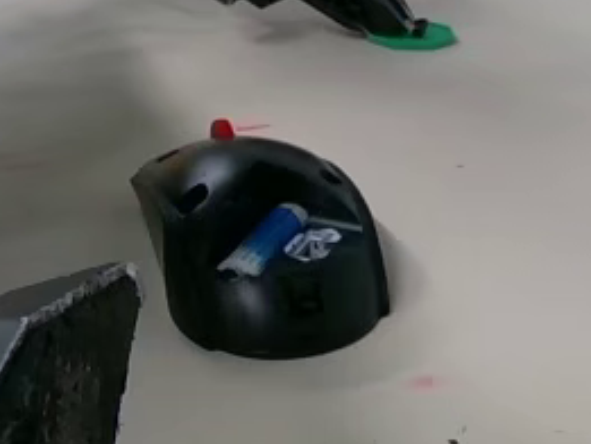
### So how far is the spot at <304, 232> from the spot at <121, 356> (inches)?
5.3 inches

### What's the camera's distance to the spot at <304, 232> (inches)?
9.1 inches

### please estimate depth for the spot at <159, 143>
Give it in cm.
34.6 centimetres

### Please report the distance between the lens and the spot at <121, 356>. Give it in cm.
10.0 centimetres

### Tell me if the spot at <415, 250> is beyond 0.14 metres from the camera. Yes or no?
yes

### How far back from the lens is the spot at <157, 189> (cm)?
25.7 centimetres

